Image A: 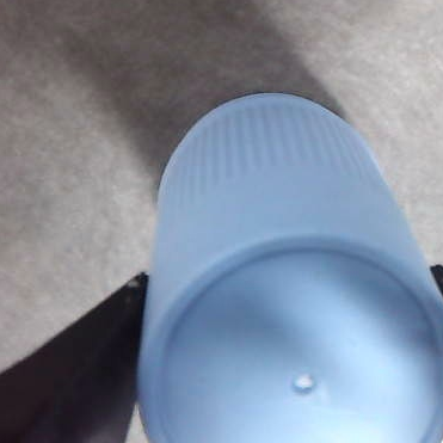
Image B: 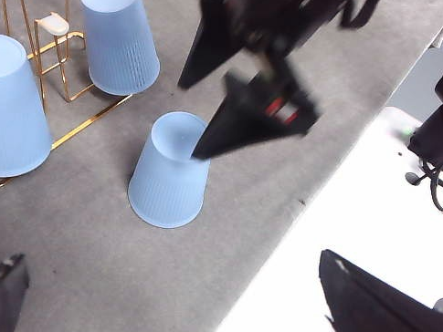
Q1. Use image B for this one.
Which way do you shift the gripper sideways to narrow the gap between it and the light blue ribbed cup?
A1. Left

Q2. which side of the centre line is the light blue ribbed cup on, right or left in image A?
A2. Right

